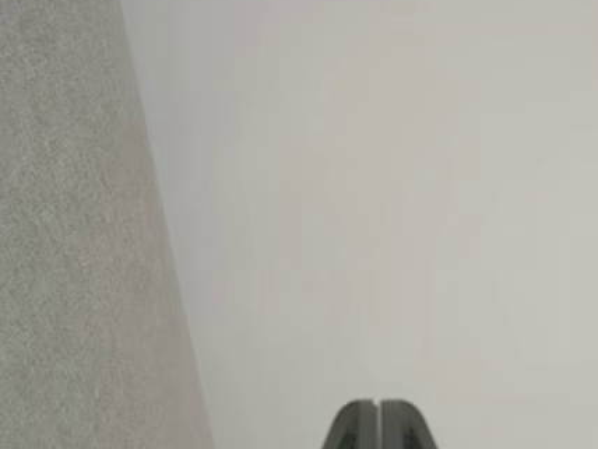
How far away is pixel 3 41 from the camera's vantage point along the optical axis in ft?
0.830

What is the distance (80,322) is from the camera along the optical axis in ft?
0.937

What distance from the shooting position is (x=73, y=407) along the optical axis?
27.5 cm

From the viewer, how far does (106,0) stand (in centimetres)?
35.7

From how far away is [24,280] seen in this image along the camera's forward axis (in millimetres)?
250

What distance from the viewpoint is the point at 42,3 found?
28.2 centimetres

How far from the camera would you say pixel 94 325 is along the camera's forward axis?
0.298 m

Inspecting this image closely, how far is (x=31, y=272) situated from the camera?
0.254 meters
